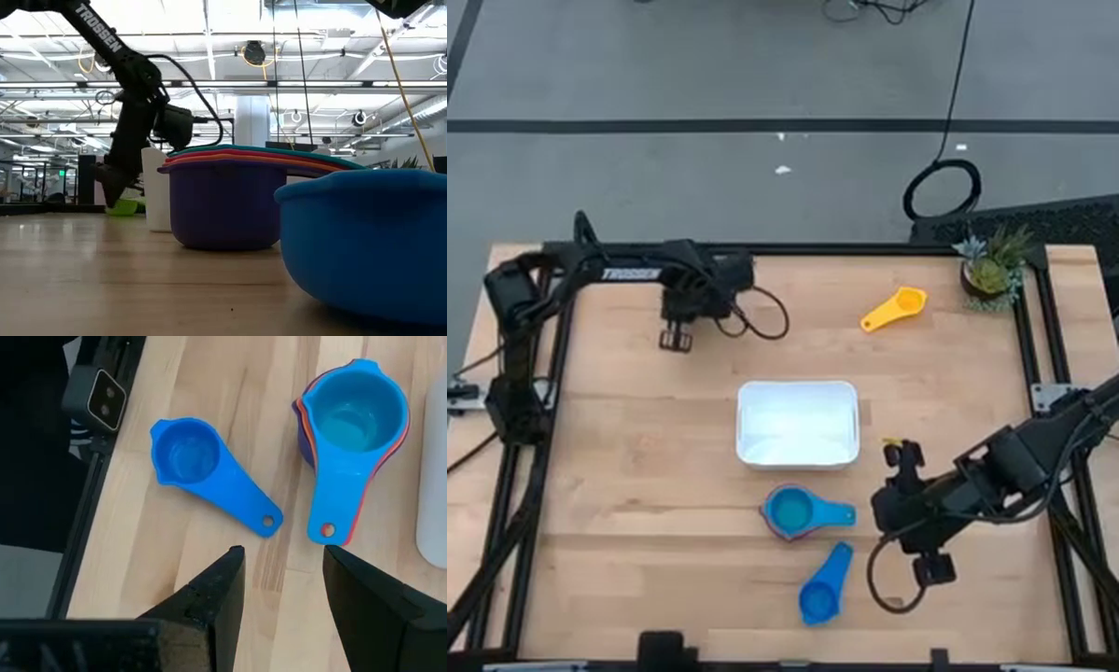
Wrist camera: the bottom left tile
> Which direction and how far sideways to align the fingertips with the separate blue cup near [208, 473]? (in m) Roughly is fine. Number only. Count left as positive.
+0.05
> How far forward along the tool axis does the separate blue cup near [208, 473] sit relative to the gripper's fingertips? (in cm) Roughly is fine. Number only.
16
